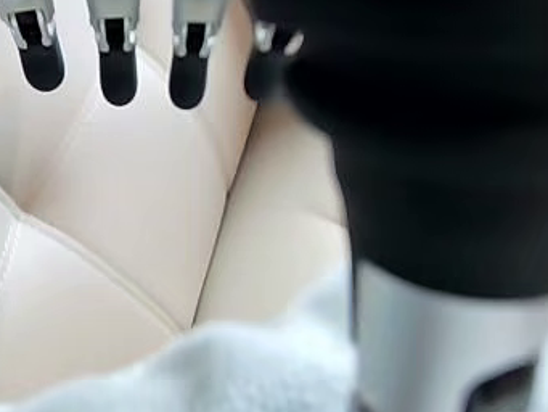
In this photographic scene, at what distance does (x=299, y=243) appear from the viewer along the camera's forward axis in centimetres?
54.6

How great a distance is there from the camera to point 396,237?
0.203 feet

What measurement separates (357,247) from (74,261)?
328 mm

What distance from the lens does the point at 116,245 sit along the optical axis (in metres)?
0.393

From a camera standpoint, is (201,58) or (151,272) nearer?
(201,58)

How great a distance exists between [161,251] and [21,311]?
5.97 inches

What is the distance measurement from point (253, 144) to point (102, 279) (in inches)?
11.33

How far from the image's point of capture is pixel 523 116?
2.01 inches

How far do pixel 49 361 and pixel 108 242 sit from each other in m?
0.095

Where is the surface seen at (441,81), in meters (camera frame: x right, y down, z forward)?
(0.016, -0.012, 0.052)

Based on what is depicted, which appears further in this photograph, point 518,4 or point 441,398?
point 441,398

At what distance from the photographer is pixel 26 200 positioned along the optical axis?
310 mm

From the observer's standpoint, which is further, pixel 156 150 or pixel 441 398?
pixel 156 150

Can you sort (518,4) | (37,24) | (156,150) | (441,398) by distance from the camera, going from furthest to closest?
(156,150), (37,24), (441,398), (518,4)

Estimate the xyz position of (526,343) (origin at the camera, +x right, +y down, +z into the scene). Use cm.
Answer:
(3.0, 1.6, 6.7)

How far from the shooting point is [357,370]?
7.8 cm

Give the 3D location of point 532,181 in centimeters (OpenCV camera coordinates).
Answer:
(2.5, -0.3, 5.4)

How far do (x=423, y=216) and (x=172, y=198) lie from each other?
1.361 ft

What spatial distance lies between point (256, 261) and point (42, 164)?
27.2cm

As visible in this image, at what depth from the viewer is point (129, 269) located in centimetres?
41.1

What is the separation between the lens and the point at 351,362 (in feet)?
0.301

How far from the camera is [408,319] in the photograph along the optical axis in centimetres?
6.6

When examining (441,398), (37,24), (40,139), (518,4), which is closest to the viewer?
(518,4)
